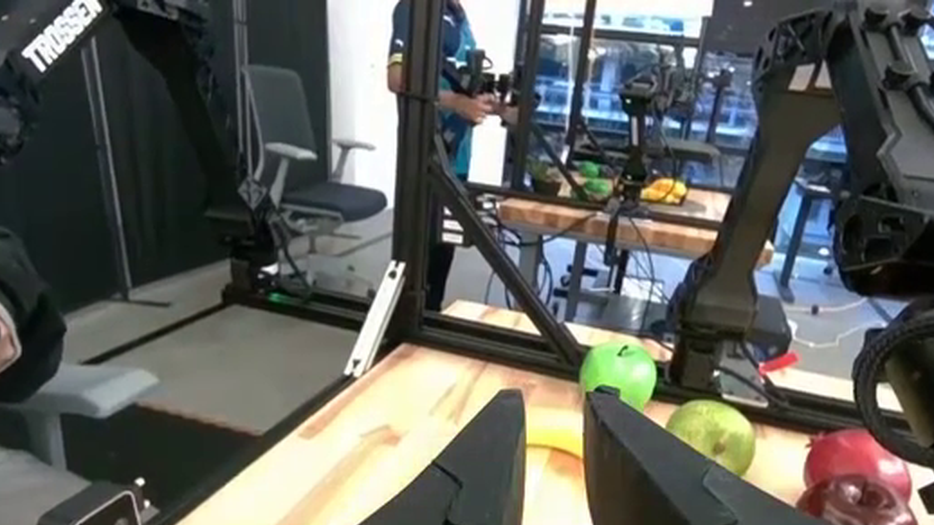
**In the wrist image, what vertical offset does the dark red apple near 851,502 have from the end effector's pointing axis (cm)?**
Viewed through the wrist-mounted camera, the dark red apple near 851,502 is displaced vertically from the gripper's boresight by 20.4 cm down.

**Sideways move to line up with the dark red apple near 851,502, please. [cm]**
The left/right gap between the gripper fingers and the dark red apple near 851,502 measures 22.6 cm right.

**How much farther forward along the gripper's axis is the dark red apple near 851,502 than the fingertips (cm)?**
The remaining forward travel before the fingers are even with the dark red apple near 851,502 is 23.5 cm.

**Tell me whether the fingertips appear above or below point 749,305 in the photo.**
The fingertips appear below point 749,305 in the photo.

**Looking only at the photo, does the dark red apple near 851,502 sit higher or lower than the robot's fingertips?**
The dark red apple near 851,502 is lower in the photo.

